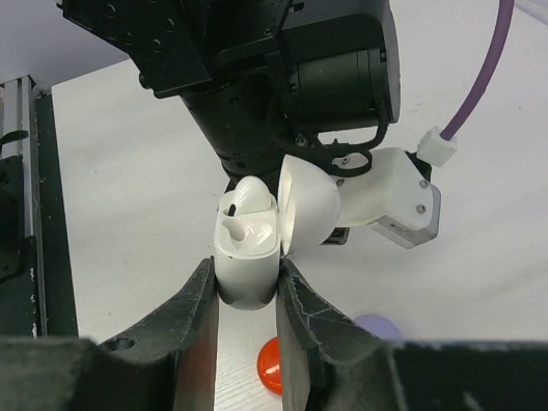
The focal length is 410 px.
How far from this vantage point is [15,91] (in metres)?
0.644

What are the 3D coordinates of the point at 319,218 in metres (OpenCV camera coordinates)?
(0.013, 0.004, 0.122)

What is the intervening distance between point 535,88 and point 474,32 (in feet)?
0.449

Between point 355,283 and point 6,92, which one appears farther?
point 6,92

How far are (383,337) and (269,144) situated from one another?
0.190 metres

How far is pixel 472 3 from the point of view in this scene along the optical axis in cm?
64.5

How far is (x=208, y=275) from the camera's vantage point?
0.120m

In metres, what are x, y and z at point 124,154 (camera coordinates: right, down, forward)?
(-0.197, -0.067, 0.525)

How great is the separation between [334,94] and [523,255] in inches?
11.38

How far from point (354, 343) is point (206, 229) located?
1.227 feet

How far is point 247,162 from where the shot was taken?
251mm

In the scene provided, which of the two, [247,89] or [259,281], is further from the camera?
[247,89]

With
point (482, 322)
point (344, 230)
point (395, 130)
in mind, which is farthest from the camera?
point (395, 130)

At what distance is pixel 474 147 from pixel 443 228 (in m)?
0.121

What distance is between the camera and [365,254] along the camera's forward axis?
39.9 centimetres

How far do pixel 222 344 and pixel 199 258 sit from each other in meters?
0.095

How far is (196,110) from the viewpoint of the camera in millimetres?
228

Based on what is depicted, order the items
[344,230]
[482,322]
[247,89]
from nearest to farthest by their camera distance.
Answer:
[247,89] < [344,230] < [482,322]

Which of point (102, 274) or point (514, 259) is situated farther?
point (102, 274)

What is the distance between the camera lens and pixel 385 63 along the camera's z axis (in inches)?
7.42

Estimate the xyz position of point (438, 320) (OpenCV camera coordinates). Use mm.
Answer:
(142, 99, 353)

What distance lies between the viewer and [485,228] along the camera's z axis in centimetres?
40.3

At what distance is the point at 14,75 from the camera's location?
0.664 meters
